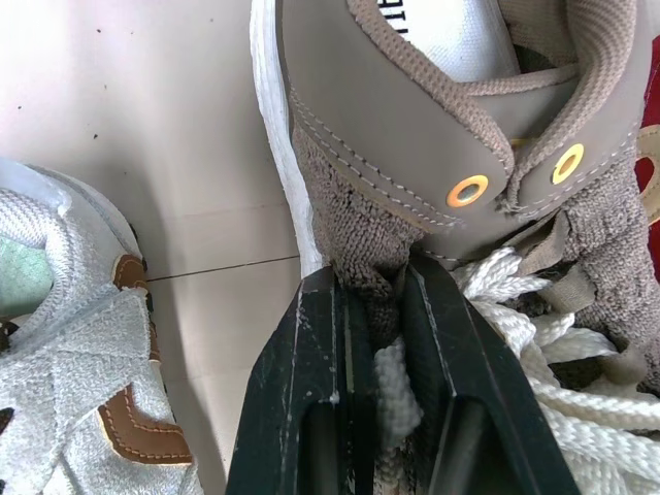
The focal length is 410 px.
Q1. What distance separates the grey shoe at column 411, row 133 from the camera in mm?
A1. Approx. 64 mm.

Q2. For this photo, is the spot at column 186, row 96 or the spot at column 633, row 191 closer to the camera?
A2. The spot at column 633, row 191.

Q3. Which has more distance from the camera: the spot at column 391, row 283 or the spot at column 143, row 182?
A3. The spot at column 143, row 182.

Q4. Straight-line distance, the grey shoe at column 411, row 133 to the spot at column 446, row 467 in mm?
A4. Approx. 51 mm.

Q5. between the spot at column 465, row 240 and the spot at column 446, row 467 which is further from camera
A5. The spot at column 465, row 240.

Q6. How far off is the spot at column 220, row 253 from whoever took this picture in mm?
A6. Approx. 141 mm.

Q7. How far does the spot at column 391, row 283 sit from the spot at column 186, row 96 in mm?
A7. Approx. 114 mm.

Q8. Q: distance between the spot at column 143, row 182 and the spot at column 465, row 240 in mm?
A8. Approx. 113 mm.

